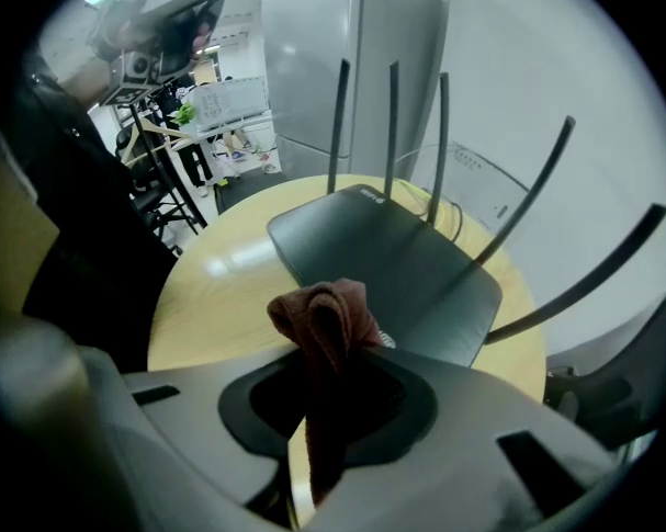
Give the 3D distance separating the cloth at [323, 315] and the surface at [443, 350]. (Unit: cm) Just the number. 10.4
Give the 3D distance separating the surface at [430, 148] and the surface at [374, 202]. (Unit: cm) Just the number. 52.1
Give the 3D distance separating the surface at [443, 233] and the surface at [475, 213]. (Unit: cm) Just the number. 33.7
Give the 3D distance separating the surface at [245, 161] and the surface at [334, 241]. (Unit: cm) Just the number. 275.3
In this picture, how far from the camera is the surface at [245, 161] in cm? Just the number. 203.8
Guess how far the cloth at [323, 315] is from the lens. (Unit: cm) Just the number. 9.1
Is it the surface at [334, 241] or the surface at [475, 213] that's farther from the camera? surface at [475, 213]
